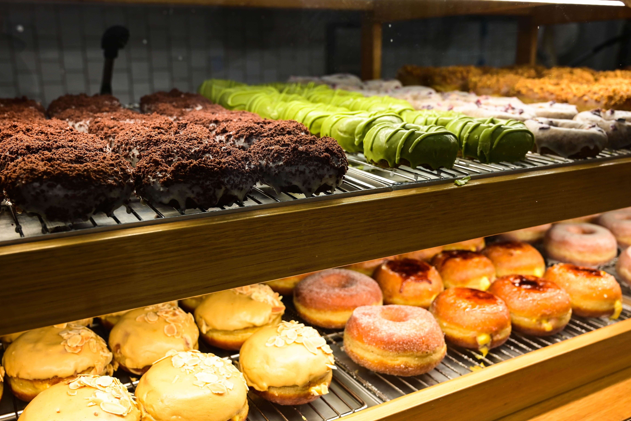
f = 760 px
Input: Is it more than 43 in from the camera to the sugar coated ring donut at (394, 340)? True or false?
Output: False
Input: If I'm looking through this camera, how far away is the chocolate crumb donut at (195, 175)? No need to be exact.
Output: Estimated at 57 cm.
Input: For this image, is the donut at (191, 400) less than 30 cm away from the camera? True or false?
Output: False
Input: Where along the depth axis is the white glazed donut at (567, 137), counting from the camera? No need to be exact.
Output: It's about 74 cm away.
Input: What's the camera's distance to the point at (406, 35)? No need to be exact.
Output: I'd say 104 cm.
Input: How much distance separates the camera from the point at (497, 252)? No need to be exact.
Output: Estimated at 95 cm.
